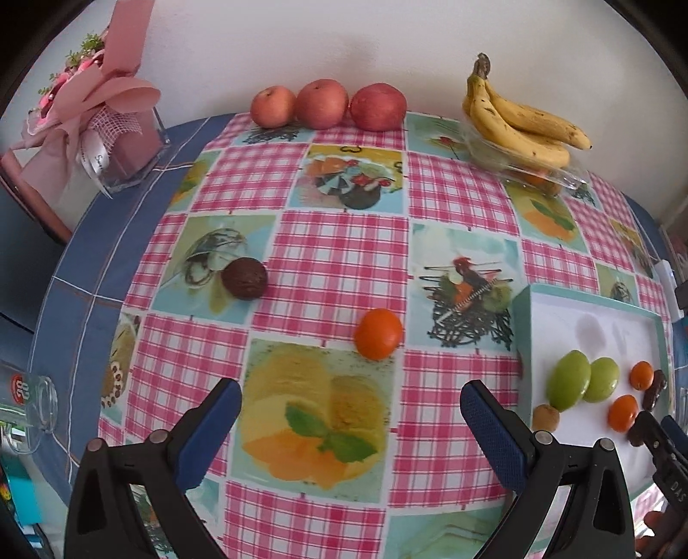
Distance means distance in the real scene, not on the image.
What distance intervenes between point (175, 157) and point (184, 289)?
27.3 cm

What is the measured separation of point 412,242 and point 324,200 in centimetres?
9.7

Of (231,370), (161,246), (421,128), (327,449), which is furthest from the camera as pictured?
(421,128)

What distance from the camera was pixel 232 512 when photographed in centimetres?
14.3

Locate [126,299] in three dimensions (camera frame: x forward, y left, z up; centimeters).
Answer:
(21.7, 24.6, 0.4)

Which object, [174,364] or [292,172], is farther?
[292,172]

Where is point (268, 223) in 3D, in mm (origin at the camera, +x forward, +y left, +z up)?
(243, 78, 77)

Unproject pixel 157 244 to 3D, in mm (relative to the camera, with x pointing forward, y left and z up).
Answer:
(242, 221, 67)

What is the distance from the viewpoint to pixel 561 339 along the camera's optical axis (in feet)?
0.623

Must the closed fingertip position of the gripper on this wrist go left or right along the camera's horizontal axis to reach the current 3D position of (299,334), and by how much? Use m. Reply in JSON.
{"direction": "left", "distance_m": 0.037}

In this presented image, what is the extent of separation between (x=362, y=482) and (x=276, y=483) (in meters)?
0.063

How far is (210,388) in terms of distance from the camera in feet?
0.604

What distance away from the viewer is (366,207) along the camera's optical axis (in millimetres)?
246

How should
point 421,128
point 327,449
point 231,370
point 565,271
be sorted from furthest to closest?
point 421,128 → point 565,271 → point 231,370 → point 327,449

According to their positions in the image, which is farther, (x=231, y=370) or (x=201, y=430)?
(x=231, y=370)

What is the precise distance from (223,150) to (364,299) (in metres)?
0.298

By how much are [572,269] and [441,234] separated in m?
0.167

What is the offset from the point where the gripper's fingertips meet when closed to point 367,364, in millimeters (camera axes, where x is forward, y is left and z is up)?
(62, -14, -11)

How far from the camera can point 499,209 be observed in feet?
0.800

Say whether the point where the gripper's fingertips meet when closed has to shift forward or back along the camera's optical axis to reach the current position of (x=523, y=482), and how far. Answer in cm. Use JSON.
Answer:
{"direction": "back", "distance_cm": 7.9}

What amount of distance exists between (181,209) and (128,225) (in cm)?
10.2

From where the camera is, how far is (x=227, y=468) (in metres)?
0.159

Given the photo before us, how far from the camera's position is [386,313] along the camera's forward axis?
0.176m

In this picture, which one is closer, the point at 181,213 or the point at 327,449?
the point at 327,449

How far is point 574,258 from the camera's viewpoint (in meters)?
0.220

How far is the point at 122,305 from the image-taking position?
0.213 metres

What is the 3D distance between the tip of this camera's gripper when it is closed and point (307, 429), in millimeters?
77
